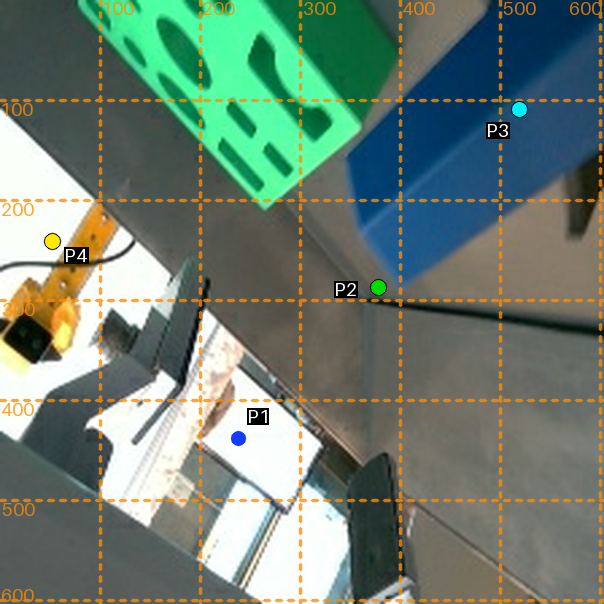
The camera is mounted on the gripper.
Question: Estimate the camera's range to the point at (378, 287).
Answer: About 55.5 centimeters

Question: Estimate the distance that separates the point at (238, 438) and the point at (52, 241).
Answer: About 134.9 centimeters

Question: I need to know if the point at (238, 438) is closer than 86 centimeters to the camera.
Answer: Nope

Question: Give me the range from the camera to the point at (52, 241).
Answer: About 222.8 centimeters

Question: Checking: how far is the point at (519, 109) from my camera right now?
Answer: About 11.9 centimeters

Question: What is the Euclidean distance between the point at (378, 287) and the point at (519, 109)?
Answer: About 43.9 centimeters

